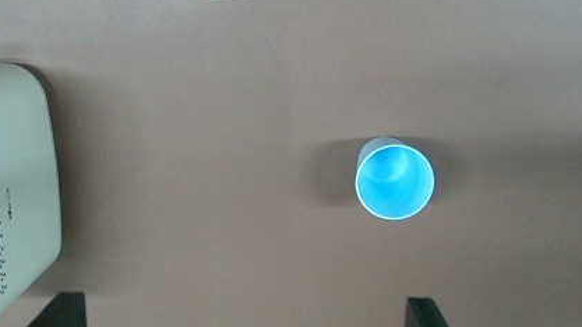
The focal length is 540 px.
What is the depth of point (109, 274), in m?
0.660
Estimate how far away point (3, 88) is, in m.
0.536
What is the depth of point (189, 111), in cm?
61.6
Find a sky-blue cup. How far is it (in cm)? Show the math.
Location: (395, 178)
Edge pixels: (356, 178), (433, 178)
Span in the image = 433 - 356 = 77 px
Real span: about 8.4 cm
Distance = focal length * real span / span in the image = 540 * 8.4 / 77 = 58.9 cm
